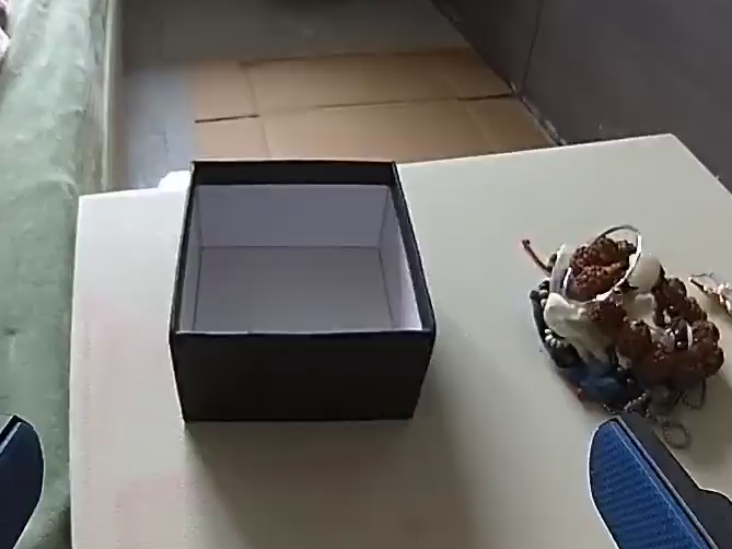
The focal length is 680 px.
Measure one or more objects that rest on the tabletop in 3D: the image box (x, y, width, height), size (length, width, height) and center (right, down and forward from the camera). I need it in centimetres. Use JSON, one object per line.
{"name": "black open box", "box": [170, 161, 265, 260], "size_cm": [12.1, 11.1, 5.7], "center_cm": [-3.3, 0.5, 30.8]}

